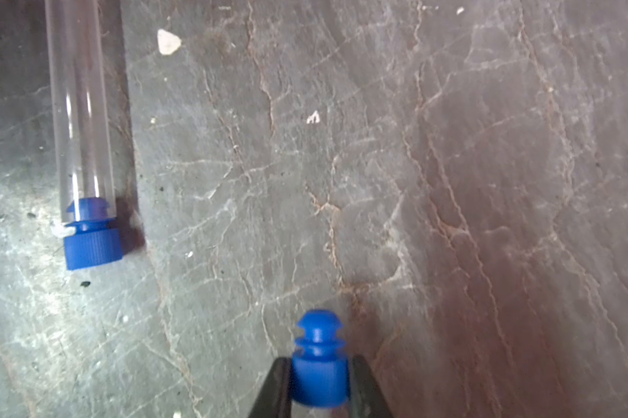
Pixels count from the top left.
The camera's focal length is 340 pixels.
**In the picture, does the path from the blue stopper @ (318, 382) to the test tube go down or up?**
up

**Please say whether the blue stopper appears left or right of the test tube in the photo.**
right

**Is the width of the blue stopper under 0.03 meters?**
Yes

